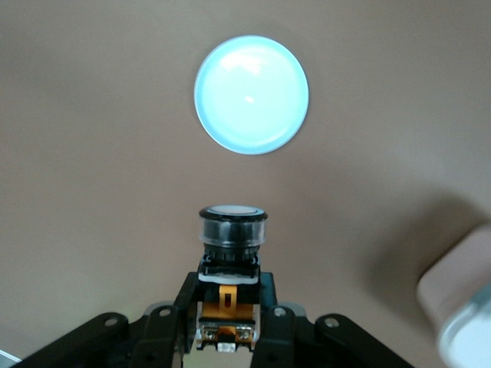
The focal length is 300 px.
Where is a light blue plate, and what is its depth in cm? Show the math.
Pixel: (251, 87)
Opposite edges: (251, 35), (251, 154)
Span in the image = 154 - 35 = 119 px
Real span ≈ 18.8 cm
Distance = focal length × real span / span in the image = 300 × 18.8 / 119 = 47.4 cm
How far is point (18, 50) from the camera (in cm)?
50.6
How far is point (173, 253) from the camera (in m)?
0.597
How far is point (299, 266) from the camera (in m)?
0.585
